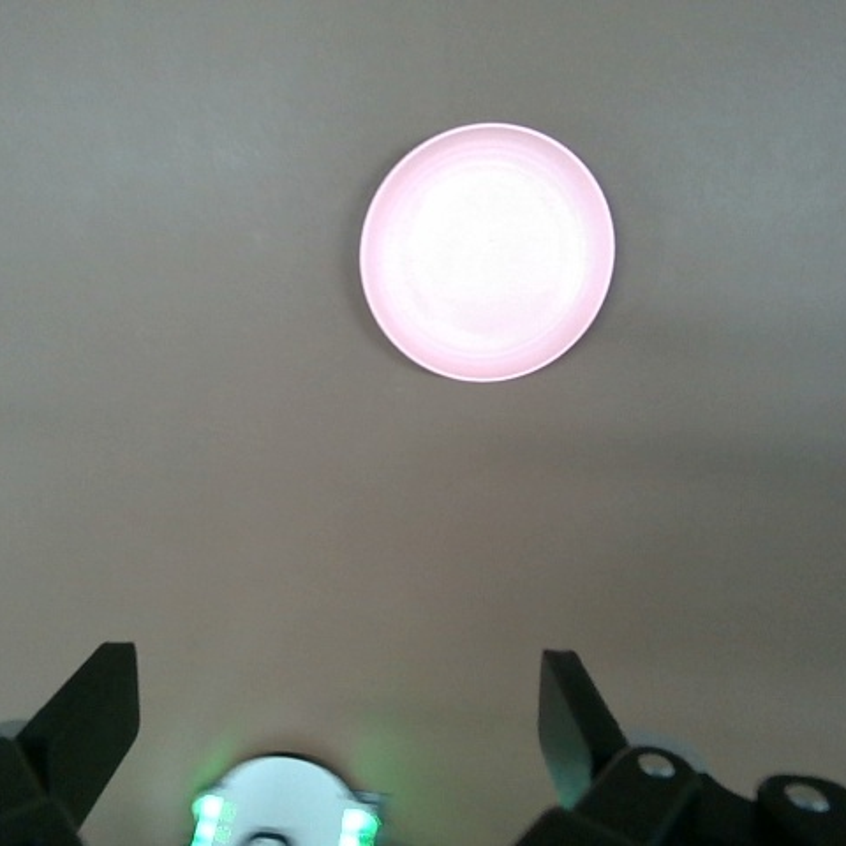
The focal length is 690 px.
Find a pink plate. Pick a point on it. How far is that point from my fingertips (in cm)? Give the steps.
Where the fingertips would meet: at (339, 688), depth ≈ 16.4 cm
Pink plate: at (489, 245), depth ≈ 55.4 cm
Forward = object depth - fingertip depth = 55.4 - 16.4 = 39.0 cm
Right of the fingertips ≈ 9.7 cm
Down from the fingertips ≈ -21.2 cm
Distance = √(forward² + right² + down²) = √(39.0² + 9.7² + (-21.2)²) = 45.4 cm
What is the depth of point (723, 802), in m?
0.103
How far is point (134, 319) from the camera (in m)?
0.590
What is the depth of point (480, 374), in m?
0.566
